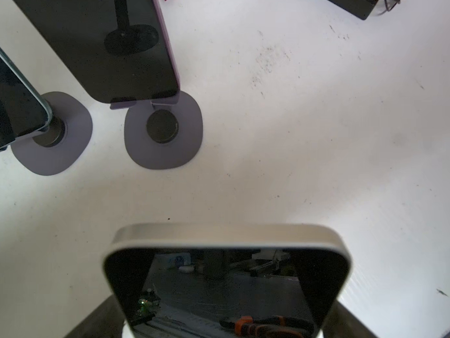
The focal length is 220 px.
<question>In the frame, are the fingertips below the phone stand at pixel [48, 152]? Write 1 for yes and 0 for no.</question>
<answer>1</answer>
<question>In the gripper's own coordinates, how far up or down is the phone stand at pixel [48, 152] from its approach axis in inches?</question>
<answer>up by 0.6 in</answer>
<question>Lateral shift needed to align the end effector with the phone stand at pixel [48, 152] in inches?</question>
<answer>left by 7.1 in</answer>
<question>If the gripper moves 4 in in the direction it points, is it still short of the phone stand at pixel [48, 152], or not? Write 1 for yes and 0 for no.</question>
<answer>1</answer>
